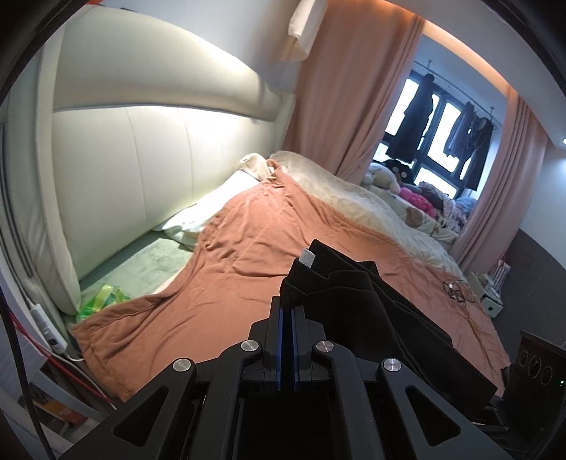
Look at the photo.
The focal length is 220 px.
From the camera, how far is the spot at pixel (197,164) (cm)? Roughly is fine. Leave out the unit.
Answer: 71
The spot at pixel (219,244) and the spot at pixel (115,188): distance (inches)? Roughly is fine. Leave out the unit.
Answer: 14
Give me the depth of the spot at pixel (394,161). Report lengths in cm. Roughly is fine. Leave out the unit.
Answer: 207
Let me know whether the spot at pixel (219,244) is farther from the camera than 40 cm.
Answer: yes
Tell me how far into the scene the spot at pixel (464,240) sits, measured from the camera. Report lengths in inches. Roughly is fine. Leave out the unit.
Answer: 59
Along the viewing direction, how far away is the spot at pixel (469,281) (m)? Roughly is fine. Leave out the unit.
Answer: 1.50
